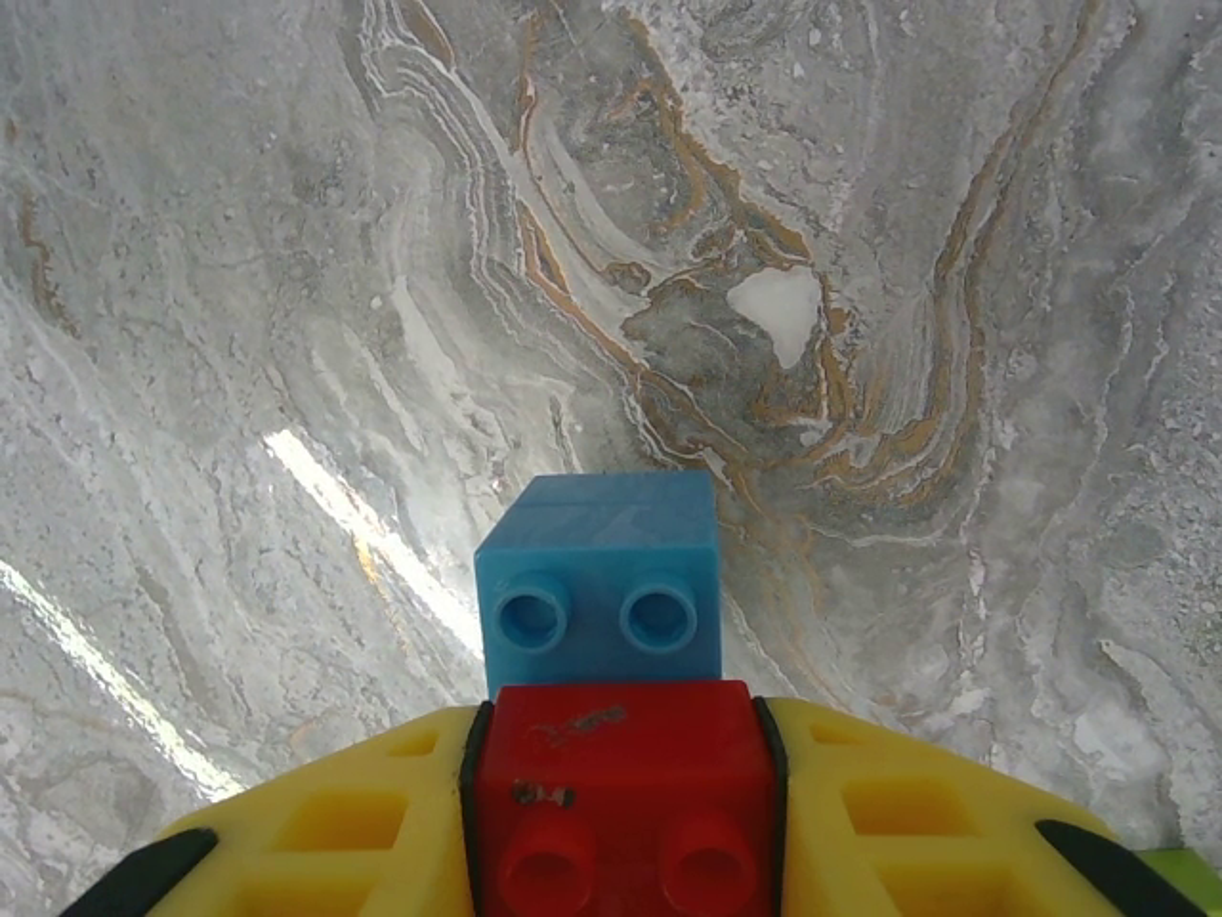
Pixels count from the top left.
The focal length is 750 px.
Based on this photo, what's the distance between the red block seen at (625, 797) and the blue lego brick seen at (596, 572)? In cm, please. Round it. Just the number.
3

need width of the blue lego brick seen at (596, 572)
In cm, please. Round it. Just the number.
3

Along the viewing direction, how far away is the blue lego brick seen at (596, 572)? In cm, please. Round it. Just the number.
9

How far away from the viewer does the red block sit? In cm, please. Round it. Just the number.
8

